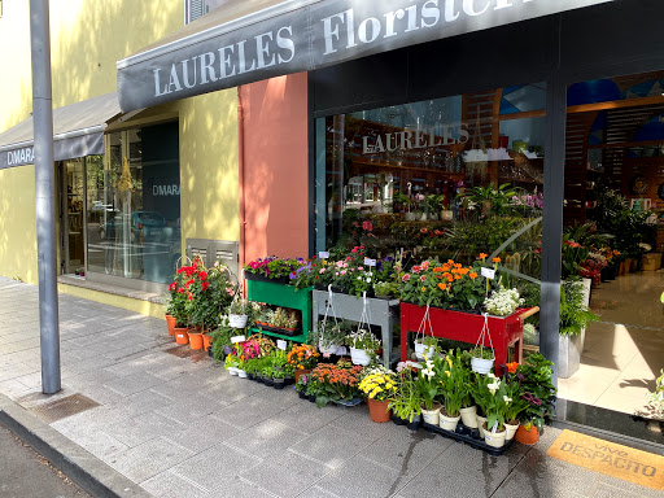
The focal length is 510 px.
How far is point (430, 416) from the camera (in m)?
3.633
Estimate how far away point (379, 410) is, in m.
3.844
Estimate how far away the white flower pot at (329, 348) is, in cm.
444.3
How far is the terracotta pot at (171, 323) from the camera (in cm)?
624.2
